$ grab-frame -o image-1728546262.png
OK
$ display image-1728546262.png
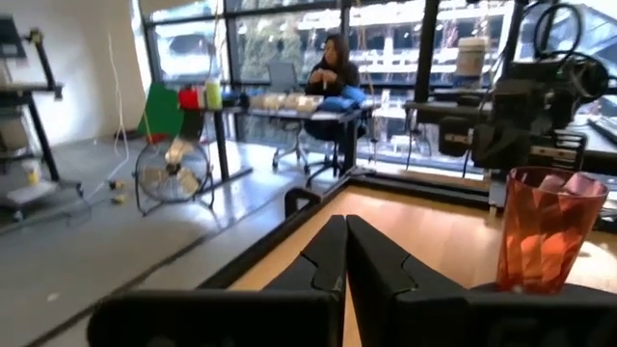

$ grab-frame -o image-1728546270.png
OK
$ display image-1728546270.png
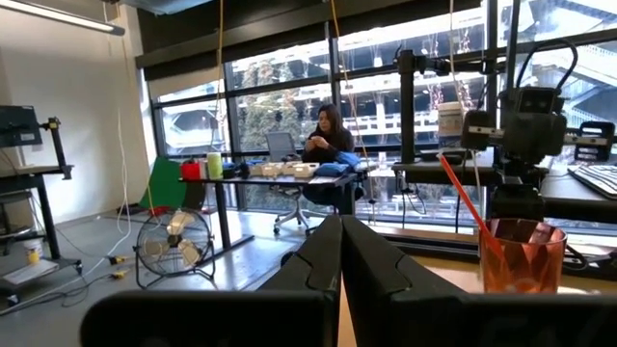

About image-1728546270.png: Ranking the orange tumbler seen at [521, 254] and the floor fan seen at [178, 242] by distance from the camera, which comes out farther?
the floor fan
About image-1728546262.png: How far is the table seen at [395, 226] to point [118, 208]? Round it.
2.8 m
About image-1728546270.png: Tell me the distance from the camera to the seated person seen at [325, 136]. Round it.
2.9 m
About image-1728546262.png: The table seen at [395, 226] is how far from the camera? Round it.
0.6 m
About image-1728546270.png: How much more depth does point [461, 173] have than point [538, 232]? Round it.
0.6 m
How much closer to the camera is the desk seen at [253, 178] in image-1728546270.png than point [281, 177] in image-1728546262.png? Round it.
0.8 m
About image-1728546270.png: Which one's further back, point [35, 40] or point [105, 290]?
point [35, 40]
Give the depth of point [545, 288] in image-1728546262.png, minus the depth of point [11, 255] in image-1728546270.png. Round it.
-2.8 m
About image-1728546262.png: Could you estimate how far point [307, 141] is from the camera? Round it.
3.6 m
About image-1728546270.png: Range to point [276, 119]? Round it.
3.9 m
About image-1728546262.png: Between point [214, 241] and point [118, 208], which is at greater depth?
point [118, 208]
